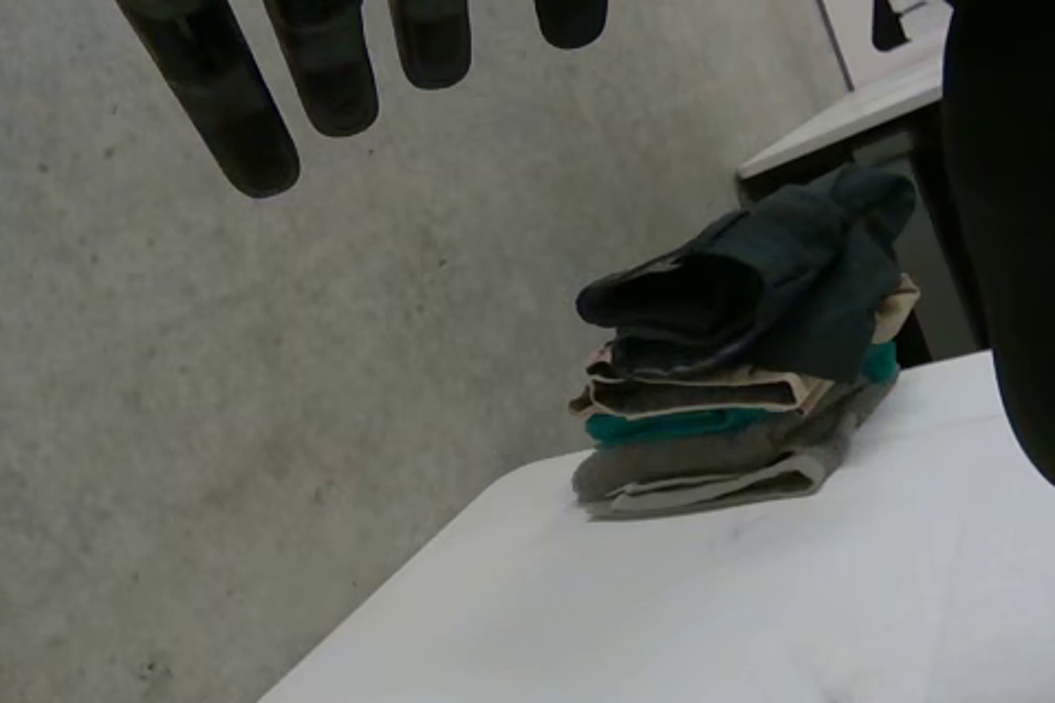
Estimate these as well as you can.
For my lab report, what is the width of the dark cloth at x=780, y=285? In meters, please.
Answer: 0.117
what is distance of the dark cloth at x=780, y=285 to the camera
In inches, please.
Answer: 22.0
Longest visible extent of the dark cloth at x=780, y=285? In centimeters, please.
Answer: 21.2
